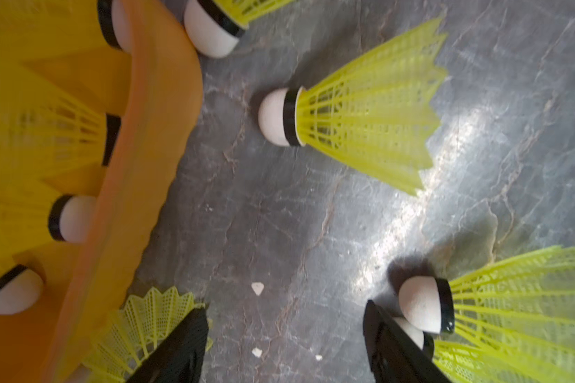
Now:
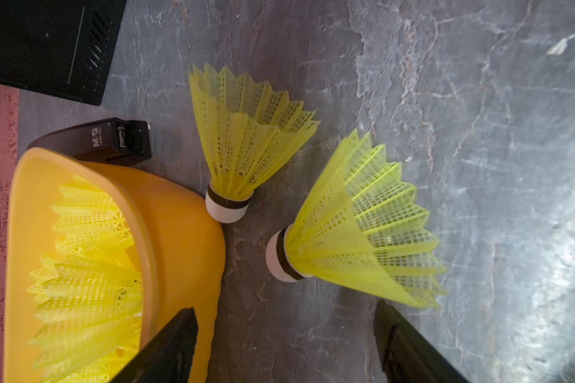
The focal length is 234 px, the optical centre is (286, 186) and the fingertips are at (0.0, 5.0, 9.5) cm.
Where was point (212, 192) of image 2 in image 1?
out of view
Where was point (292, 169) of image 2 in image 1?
[298, 16]
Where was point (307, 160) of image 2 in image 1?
[318, 11]
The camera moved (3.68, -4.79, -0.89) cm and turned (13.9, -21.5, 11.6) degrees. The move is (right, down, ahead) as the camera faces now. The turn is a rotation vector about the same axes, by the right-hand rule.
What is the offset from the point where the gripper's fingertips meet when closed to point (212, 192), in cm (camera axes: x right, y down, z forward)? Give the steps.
Match in image 1: out of view, so can't triangulate
Depth ≈ 13.4 cm
Right of the camera = (x - centre x) × depth / focal length = (212 - 286) × 13.4 / 234 = -4.2 cm
Down from the camera = (y - centre y) × depth / focal length = (192 - 186) × 13.4 / 234 = 0.3 cm
Offset = (right, down, depth) - fingertips = (-4.2, 0.3, 13.4) - (0.0, 5.0, 9.5) = (-4.2, -4.7, 3.9) cm
Between the fingers? no
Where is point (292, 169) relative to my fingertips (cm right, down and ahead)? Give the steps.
Match in image 1: (298, 16)
Lens distortion: small
Without the rotation = (298, 16) rotated by (-13.9, 21.5, -11.6) degrees = (356, 76)
Disparity in y = 76 - 169 = -93 px
Pixels from centre = 76 - 186 = -110 px
Depth = (focal length × move down - pixels from centre × move ahead) / disparity = (234 × (-4.79) - (-110) × (-0.89)) / (-93) = (-1120.86 - 97.9) / (-93) = -1218.76 / (-93) = 13.1 cm
Right of the camera = (x - centre x) × depth / focal length = (292 - 286) × 13.1 / 234 = 0.3 cm
Down from the camera = (y - centre y) × depth / focal length = (169 - 186) × 13.1 / 234 = -1.0 cm
Offset = (right, down, depth) - fingertips = (0.3, -1.0, 13.1) - (0.0, 5.0, 9.5) = (0.3, -6.0, 3.6) cm
Between the fingers? no
